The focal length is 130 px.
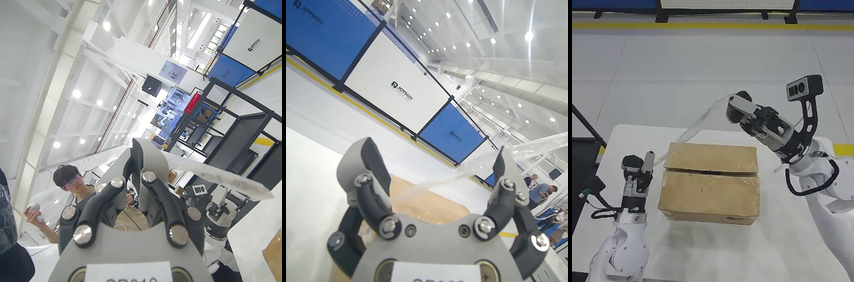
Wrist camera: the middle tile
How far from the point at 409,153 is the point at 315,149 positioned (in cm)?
181.6

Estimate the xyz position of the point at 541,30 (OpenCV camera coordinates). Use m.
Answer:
(3.813, -3.719, 3.546)

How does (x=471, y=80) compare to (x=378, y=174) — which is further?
(x=471, y=80)

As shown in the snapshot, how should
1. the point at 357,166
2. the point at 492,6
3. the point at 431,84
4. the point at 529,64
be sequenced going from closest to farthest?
the point at 357,166
the point at 431,84
the point at 492,6
the point at 529,64

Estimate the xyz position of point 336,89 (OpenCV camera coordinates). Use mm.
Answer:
(-1375, -779, 1981)

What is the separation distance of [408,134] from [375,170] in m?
2.617

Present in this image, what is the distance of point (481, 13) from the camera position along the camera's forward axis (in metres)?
4.452

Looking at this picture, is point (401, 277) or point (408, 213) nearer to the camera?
point (401, 277)

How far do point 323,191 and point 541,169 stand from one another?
672.2 centimetres

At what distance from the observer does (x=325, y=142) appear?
1.217 m

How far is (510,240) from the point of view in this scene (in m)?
2.346

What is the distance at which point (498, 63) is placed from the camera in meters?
5.717

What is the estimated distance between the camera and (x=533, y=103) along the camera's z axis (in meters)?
5.004

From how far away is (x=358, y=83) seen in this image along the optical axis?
6.565 feet

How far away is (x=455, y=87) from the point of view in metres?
7.203

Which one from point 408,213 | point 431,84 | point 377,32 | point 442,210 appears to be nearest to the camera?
point 408,213

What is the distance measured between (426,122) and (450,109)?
55.4 cm

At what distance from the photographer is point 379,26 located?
1.666 m

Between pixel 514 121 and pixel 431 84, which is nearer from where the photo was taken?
pixel 431 84

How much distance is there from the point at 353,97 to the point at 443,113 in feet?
5.238

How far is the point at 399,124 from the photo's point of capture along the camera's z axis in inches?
98.99

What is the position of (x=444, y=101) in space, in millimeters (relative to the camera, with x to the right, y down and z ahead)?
(336, -763, 2411)

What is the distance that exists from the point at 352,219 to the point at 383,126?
2.246 meters
